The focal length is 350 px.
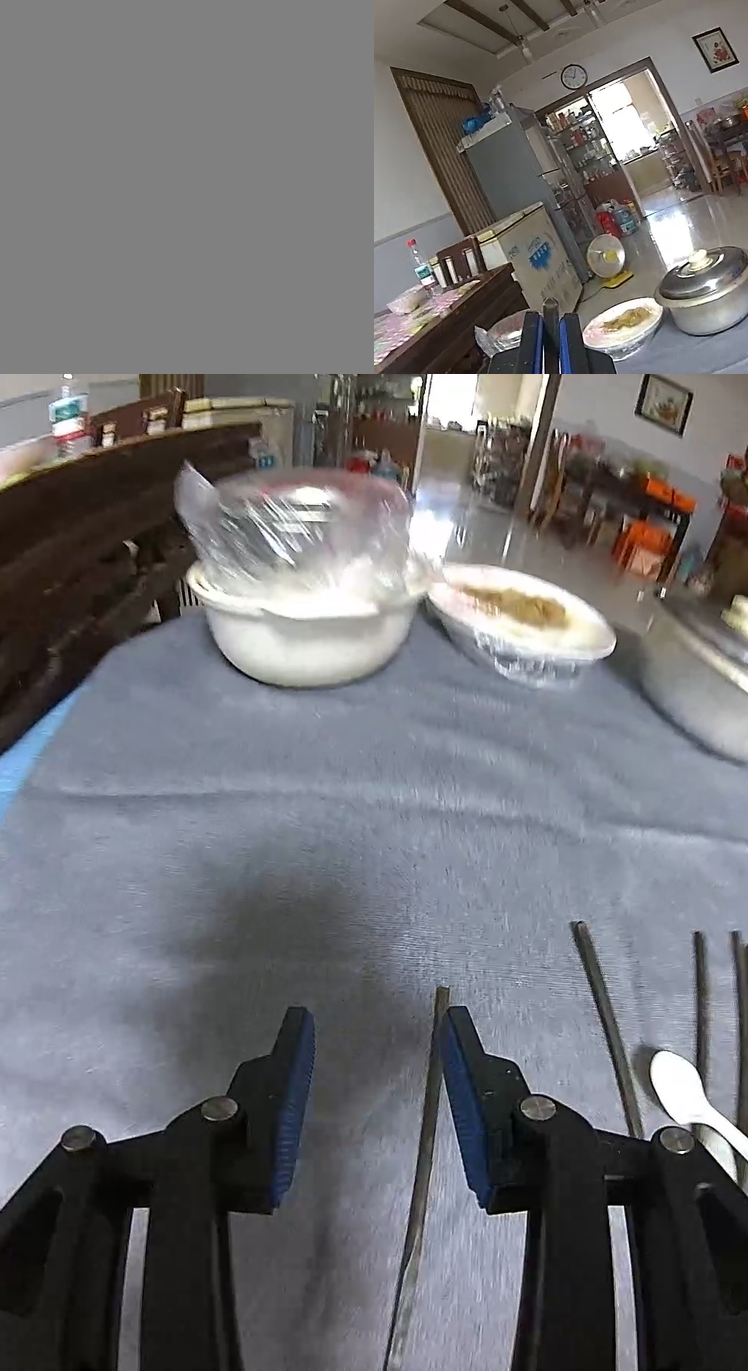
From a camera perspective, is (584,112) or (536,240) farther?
(584,112)

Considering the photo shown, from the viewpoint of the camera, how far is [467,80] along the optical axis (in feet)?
13.81

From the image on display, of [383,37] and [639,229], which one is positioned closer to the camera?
[383,37]

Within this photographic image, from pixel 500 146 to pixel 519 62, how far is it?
1.95 metres

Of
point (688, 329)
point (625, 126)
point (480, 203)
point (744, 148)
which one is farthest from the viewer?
point (625, 126)

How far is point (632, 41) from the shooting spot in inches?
178.43

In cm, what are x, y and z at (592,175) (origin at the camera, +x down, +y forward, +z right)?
(-15.9, 496.8, 44.8)

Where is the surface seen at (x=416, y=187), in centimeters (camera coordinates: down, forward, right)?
(-1.7, 251.0, -110.3)

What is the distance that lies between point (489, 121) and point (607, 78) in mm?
2160

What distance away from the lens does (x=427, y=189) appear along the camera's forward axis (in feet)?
8.64

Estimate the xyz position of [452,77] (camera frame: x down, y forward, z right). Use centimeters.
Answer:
(-132.9, 386.5, -126.3)

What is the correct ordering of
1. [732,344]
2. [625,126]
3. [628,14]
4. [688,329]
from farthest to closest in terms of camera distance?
[625,126] → [628,14] → [688,329] → [732,344]

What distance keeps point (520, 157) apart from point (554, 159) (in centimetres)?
72.9

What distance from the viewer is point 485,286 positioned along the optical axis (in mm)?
1007

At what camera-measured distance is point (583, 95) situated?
15.878ft

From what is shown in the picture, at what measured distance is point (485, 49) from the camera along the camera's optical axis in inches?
153.84

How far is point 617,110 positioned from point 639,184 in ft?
3.79

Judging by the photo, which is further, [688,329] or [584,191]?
[584,191]

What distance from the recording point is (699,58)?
4352 mm

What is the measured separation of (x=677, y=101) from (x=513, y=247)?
3.45 meters

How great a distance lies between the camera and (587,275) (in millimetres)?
3169

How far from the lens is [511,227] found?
2.20 meters

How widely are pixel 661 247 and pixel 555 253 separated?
1.17 metres
